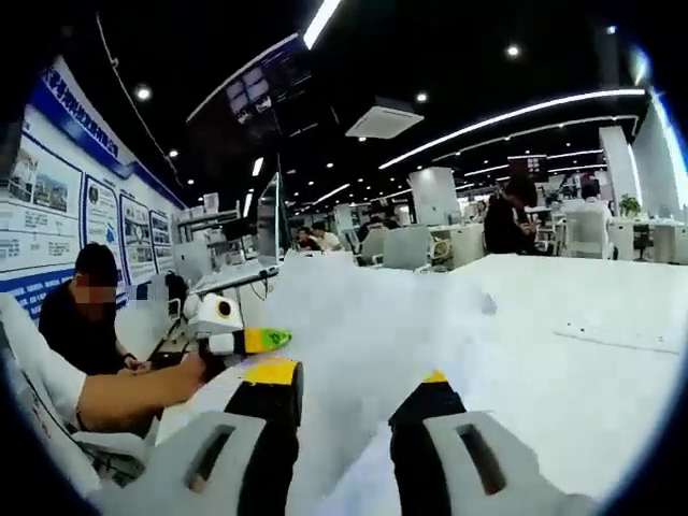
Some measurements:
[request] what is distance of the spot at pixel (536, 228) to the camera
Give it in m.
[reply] about 1.19 m
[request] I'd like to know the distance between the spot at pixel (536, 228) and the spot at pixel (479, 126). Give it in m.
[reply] about 3.04 m
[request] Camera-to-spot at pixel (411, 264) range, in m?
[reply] about 2.00 m
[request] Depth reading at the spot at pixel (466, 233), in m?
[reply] about 3.15 m
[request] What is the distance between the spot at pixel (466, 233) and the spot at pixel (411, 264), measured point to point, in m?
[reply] about 1.79 m
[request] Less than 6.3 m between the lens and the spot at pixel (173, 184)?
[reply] yes
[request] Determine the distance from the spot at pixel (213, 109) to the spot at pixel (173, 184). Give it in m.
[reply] about 4.43 m
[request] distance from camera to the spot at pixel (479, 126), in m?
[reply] about 3.00 m
